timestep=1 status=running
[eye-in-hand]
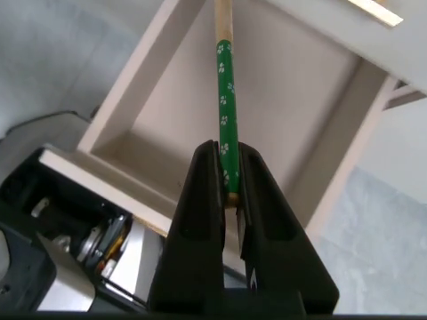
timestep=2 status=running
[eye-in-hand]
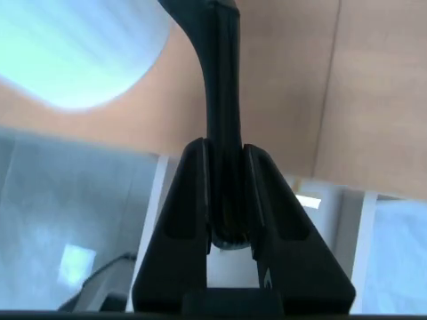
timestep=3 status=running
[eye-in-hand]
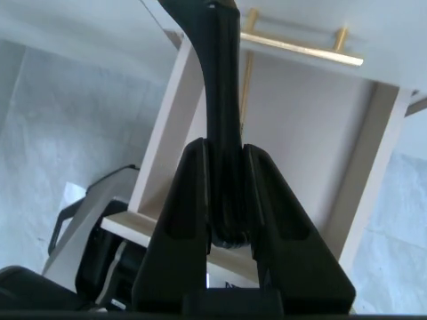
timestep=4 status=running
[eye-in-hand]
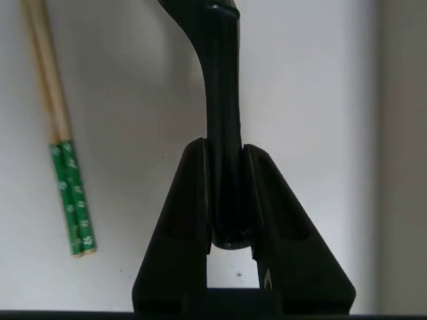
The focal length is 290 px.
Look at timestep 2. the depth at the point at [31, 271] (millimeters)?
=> 1091
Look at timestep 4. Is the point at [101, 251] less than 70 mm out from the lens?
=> No.
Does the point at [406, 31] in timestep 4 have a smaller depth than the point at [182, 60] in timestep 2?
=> Yes.
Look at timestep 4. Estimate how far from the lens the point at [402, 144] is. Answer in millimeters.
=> 183
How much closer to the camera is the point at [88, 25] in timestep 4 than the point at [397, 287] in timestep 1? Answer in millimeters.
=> 784
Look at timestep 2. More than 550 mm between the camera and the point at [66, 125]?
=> No.
